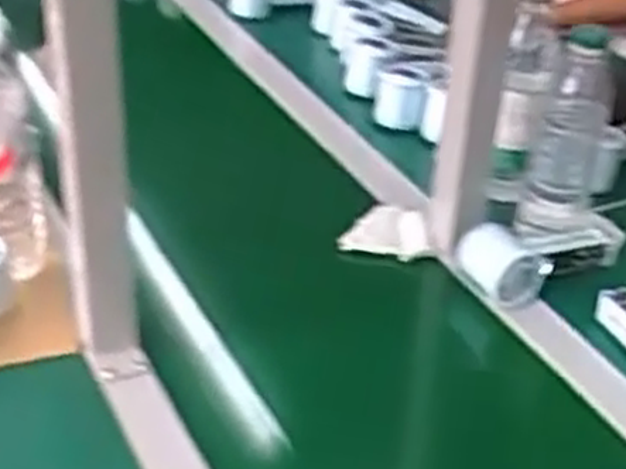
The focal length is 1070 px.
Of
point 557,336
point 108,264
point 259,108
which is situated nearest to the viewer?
point 108,264

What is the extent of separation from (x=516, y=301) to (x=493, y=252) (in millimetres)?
47

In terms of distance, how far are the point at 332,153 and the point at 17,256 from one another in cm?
38.8

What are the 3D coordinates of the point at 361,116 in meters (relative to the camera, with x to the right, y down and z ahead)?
(0.056, -0.137, 1.235)

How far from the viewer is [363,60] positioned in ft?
3.944

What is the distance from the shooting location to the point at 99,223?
790 millimetres

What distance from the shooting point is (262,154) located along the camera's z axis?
1.267m

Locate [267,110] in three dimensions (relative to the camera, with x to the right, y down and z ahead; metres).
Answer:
(-0.052, -0.142, 1.230)

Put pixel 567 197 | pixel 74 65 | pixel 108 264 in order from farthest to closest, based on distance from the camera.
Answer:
pixel 567 197 → pixel 108 264 → pixel 74 65

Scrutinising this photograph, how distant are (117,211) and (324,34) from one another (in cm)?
62.3

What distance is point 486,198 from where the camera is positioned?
107.3cm

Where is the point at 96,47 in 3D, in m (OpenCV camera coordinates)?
(-0.138, -0.120, 0.686)

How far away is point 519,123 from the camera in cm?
102.0

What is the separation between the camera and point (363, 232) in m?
0.963

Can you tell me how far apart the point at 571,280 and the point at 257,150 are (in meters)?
0.463

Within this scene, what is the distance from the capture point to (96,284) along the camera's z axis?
2.696 ft

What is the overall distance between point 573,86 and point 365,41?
0.357m

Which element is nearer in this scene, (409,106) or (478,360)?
(478,360)

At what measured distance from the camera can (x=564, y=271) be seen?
0.944 metres

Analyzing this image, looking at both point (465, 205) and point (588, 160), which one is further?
point (465, 205)

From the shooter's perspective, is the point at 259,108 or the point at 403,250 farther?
the point at 259,108

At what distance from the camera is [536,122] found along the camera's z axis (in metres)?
1.006

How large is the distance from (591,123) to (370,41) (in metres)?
0.357
